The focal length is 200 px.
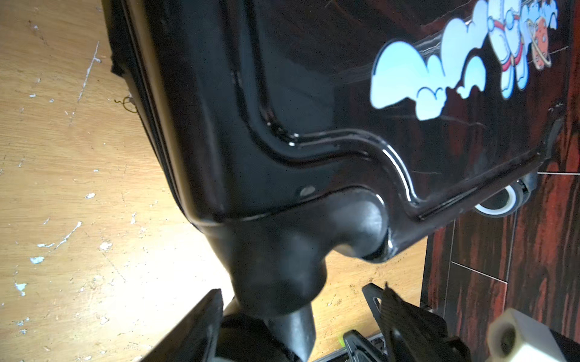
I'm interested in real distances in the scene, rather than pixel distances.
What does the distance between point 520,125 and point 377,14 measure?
14.8 centimetres

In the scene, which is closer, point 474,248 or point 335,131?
point 335,131

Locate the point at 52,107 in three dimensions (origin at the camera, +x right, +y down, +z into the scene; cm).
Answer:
(-23.1, -6.6, 19.5)

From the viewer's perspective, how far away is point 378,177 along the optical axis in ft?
0.281

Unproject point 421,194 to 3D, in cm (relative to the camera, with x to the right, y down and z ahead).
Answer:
(6.4, 0.6, 10.0)

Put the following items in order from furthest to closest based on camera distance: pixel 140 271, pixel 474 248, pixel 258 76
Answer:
1. pixel 474 248
2. pixel 140 271
3. pixel 258 76

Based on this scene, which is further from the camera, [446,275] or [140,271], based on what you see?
[446,275]

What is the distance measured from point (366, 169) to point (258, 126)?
0.153 ft

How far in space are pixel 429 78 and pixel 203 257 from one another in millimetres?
297

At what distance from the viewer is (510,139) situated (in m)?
0.140

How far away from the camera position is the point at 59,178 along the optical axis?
202mm

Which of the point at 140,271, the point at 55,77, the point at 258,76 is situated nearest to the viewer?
the point at 258,76

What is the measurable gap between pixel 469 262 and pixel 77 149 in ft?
2.612

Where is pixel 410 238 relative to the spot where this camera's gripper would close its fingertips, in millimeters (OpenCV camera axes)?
(57, -25, 2)

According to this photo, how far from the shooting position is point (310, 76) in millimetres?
69

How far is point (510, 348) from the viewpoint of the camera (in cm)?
13.2

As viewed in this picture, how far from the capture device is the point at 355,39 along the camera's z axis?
2.99 inches

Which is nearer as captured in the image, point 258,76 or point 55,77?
point 258,76

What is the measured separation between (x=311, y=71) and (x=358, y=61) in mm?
22

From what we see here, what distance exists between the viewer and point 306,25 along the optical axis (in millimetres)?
67

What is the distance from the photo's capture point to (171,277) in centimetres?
26.1

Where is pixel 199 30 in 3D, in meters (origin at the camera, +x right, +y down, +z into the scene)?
(-0.024, -0.037, 0.053)

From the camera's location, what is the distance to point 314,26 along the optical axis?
2.67 inches

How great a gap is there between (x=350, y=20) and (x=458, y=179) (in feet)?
0.325

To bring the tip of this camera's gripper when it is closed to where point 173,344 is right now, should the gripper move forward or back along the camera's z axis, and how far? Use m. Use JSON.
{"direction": "back", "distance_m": 0.032}

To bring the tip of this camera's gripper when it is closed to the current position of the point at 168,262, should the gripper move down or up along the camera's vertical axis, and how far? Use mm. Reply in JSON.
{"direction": "down", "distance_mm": 47}

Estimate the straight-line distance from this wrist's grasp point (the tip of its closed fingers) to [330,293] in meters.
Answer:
0.351
